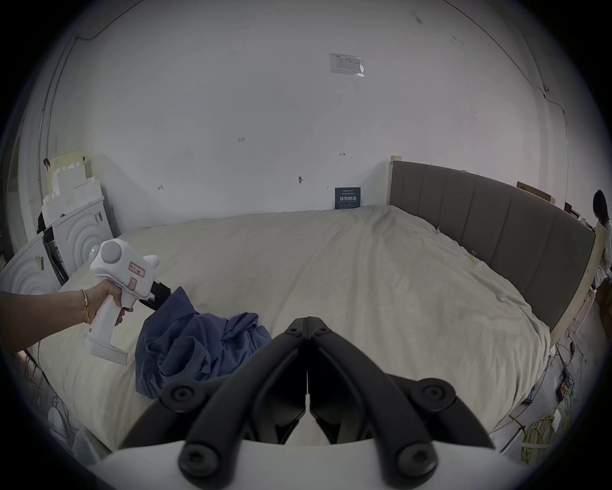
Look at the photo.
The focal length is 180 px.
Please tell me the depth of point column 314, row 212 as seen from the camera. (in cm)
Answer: 102.0 centimetres
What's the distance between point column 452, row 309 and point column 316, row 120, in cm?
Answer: 111.6 centimetres
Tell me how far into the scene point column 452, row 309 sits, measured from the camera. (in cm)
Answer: 32.0 centimetres
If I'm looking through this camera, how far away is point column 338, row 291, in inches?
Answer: 16.6 inches
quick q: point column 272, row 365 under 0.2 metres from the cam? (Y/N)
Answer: Y
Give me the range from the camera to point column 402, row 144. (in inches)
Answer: 39.6 inches
